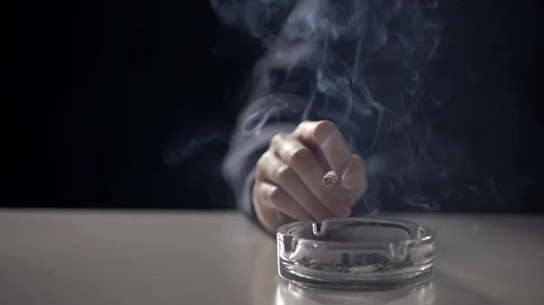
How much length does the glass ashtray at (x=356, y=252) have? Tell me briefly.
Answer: Around 0.104 m, longest side.
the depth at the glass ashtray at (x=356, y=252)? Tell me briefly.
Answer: Looks like 0.598 m.
